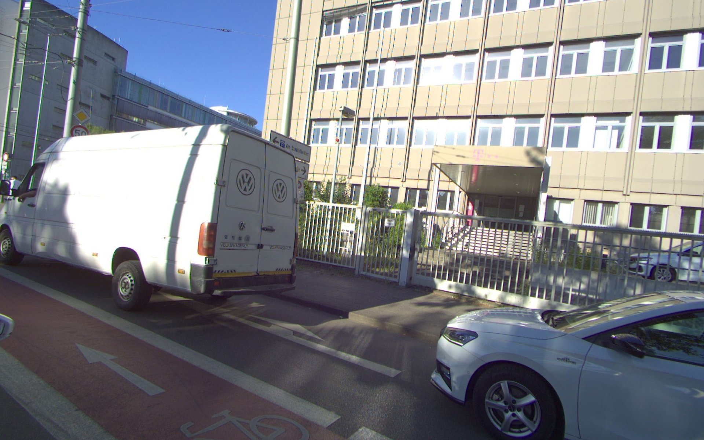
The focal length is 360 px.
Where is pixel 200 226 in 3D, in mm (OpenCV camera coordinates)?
(-1868, -42, 4422)

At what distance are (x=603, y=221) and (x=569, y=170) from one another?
3.68 m

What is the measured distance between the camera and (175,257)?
180 inches

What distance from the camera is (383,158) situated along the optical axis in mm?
28861

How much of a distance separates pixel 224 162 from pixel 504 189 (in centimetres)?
2059

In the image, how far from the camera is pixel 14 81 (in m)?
48.3

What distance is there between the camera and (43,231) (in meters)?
6.25

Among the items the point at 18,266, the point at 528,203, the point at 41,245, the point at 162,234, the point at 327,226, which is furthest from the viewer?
the point at 528,203

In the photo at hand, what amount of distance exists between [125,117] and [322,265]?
65.4 m

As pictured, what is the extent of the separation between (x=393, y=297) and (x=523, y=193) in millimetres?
17974

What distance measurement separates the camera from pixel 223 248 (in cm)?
459

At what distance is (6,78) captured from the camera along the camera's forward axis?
49.6 metres

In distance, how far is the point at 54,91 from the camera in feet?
166

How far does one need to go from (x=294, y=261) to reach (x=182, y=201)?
188 cm

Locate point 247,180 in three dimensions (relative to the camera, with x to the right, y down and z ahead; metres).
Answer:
(-1.44, -0.64, 4.93)

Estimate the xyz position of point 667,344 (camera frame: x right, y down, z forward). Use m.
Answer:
(3.16, 1.10, 3.63)

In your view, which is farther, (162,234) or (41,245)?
(41,245)

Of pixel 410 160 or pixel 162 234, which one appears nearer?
pixel 162 234

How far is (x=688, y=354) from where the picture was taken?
3551mm

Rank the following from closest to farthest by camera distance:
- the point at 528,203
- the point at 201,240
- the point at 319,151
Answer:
the point at 201,240 → the point at 528,203 → the point at 319,151

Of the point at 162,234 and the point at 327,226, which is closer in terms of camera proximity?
the point at 162,234

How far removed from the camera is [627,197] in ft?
71.3

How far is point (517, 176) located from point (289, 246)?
49.5 feet
